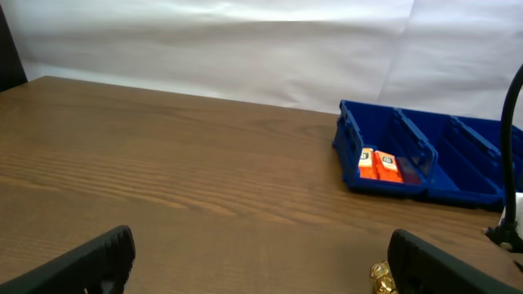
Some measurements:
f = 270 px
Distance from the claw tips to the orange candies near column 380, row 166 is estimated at 350 millimetres.
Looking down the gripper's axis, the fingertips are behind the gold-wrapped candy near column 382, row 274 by 114 millimetres.
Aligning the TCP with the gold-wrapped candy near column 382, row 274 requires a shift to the right.
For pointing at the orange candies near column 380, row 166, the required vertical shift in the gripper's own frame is down.
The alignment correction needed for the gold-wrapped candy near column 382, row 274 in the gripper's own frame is 118 millimetres right and 155 millimetres down.
